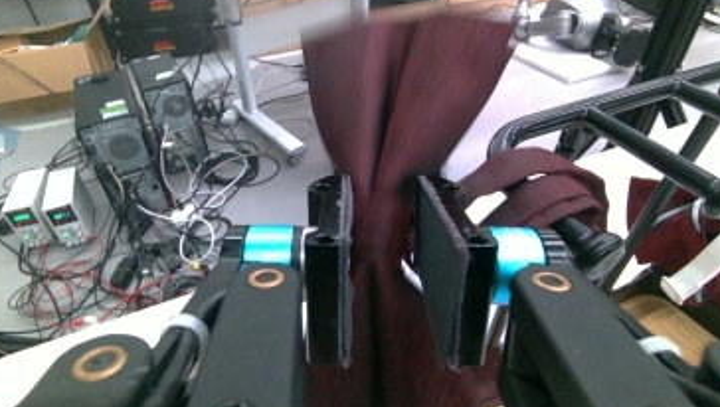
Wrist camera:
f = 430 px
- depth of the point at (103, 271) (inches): 48
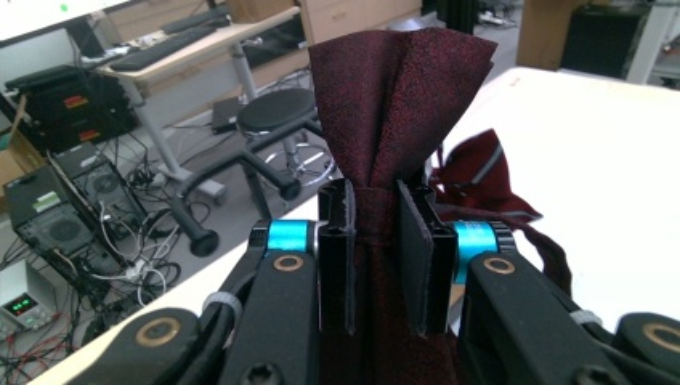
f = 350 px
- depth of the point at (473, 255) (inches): 3
